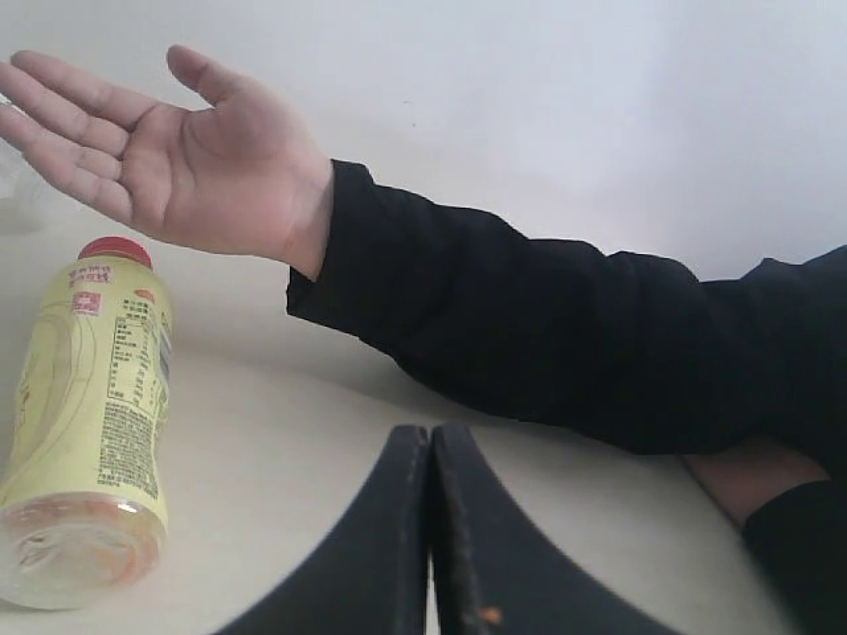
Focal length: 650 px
Which of the bottle near (84, 515) or the red cap near (113, 245) could a straight wire from the camera reach using the shorter length?
The bottle.
Reading the photo as a north-up map, which of the red cap near (113, 245) or the bottle near (84, 515) would you reach first when walking in from its northern edge?
The red cap.
If this photo were printed as a transparency, would the bottle near (84, 515) appear on the right or left when viewed face-up?
Left.
